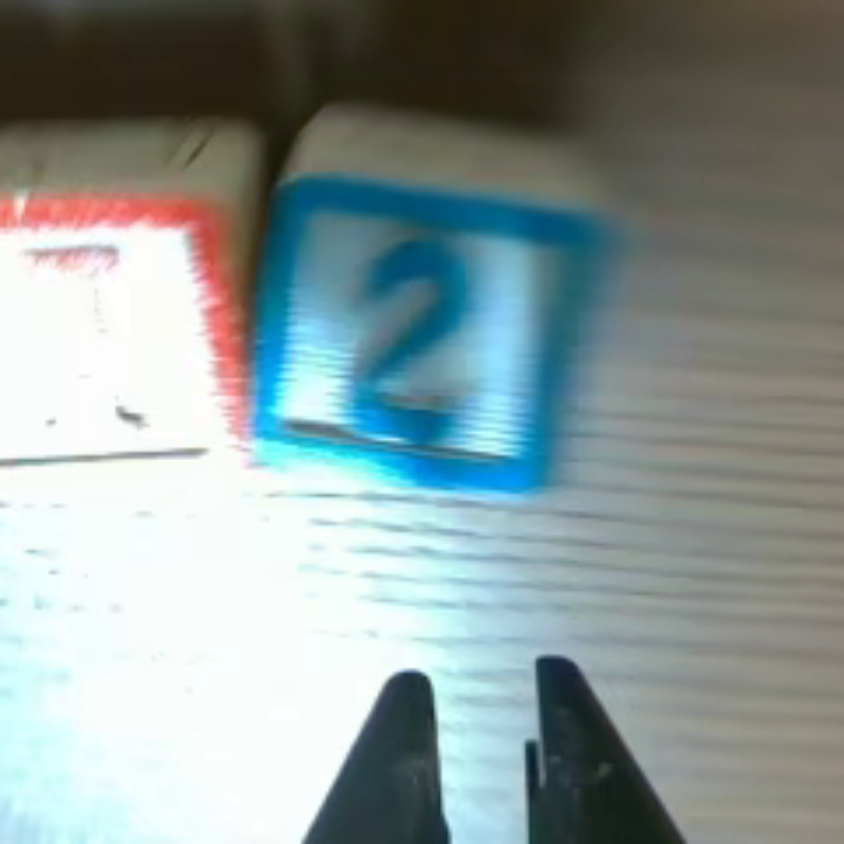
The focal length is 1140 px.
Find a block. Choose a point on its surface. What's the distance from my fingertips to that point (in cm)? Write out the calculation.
Where the fingertips would meet: pixel (451, 766), depth: about 9.5 cm
Block: pixel (439, 229), depth: about 10.1 cm
Ahead = object depth - fingertip depth = 10.1 - 9.5 = 0.6 cm
Right of the fingertips: about -0.1 cm
Down from the fingertips: about -4.5 cm
Straight-line distance = sqrt(ahead^2 + right^2 + down^2) = sqrt(0.6^2 + (-0.1)^2 + (-4.5)^2) = 4.5 cm
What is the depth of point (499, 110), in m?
0.12
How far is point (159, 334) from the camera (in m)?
0.10
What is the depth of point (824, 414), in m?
0.14
